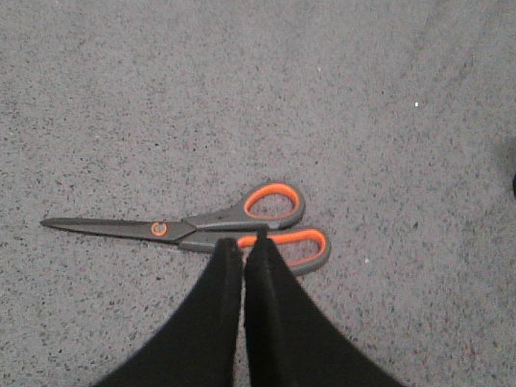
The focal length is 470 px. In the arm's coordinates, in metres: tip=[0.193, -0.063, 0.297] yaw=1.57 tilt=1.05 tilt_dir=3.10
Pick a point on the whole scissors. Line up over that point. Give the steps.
Whole scissors: at (218, 227)
Spot straight below the gripper: below the picture
Gap right in the picture ~ -0.001 m
Gap up in the picture ~ 0.113 m
Picture right, in the arm's axes = (cos(yaw), sin(yaw)) = (cos(1.57), sin(1.57)) = (0.001, 1.000)
Picture up, in the arm's axes = (-sin(yaw), cos(yaw)) = (-1.000, 0.001)
Move = gap right * picture right + gap up * picture up = -0.001 * (0.001, 1.000) + 0.113 * (-1.000, 0.001) = (-0.113, -0.001) m
Target = tip + move = (0.193, -0.063) + (-0.113, -0.001) = (0.080, -0.064) m
Distance to move = sqrt((-0.113)**2 + (-0.001)**2) = 0.113 m
Lined up already (within 0.02 m)? 0.113 >= 0.02, so no
